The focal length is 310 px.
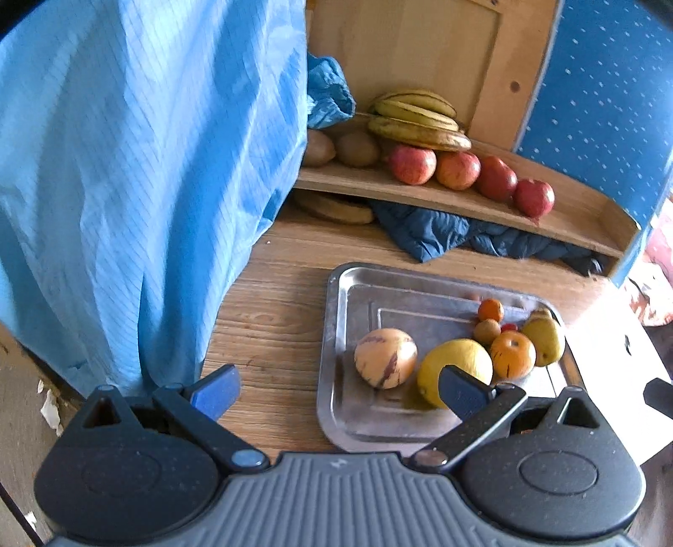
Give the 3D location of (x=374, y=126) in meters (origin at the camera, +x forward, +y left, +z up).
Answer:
(0.365, -0.049, 0.211)

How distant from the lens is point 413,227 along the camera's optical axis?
384 mm

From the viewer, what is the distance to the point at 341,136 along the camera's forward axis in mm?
379

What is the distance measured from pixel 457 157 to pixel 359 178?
0.140 m

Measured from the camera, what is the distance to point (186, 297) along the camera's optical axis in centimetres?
23.9

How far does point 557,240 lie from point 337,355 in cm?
43.4

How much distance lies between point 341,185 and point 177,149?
0.209 meters

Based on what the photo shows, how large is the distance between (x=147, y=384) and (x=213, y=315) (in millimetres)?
110

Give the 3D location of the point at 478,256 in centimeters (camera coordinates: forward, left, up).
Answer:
(41.7, -20.6, 4.7)

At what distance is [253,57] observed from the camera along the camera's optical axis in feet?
0.617

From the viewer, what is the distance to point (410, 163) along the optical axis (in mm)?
355

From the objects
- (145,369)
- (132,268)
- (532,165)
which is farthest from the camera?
(532,165)

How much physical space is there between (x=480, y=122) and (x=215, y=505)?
20.63 inches

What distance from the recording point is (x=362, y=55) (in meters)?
0.343

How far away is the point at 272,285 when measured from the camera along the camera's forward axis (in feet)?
1.024

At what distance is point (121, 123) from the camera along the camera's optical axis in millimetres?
123

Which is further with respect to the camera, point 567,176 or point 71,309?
point 567,176

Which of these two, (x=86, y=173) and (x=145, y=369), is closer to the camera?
(x=86, y=173)

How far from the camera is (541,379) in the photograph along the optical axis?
0.878ft

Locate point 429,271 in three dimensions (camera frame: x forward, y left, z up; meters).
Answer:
(0.371, -0.114, 0.021)

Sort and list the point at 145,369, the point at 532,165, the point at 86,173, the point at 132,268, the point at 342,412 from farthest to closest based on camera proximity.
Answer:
the point at 532,165 → the point at 145,369 → the point at 342,412 → the point at 132,268 → the point at 86,173

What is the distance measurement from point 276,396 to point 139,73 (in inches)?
9.34
